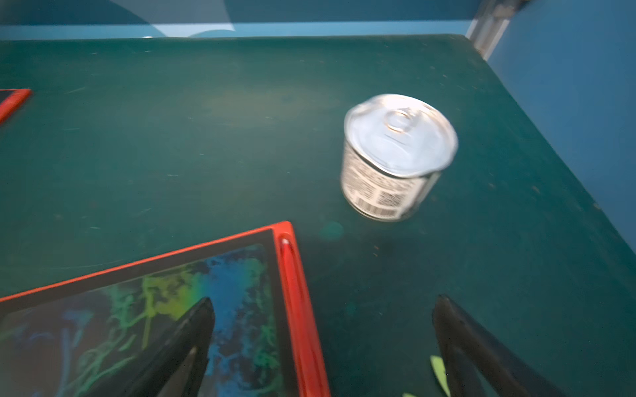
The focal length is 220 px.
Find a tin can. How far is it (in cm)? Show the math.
Location: (400, 138)
Opposite edges: (344, 122), (432, 186)
Size in the image = √((432 − 344)² + (186 − 122)²) = 109 px
Actual size ≈ 7.8 cm
Distance from the camera = focal length × actual size ÷ size in the image = 220 × 7.8 ÷ 109 = 15.7 cm
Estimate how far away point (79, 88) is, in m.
0.288
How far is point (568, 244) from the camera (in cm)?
18.5
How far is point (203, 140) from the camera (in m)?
0.241
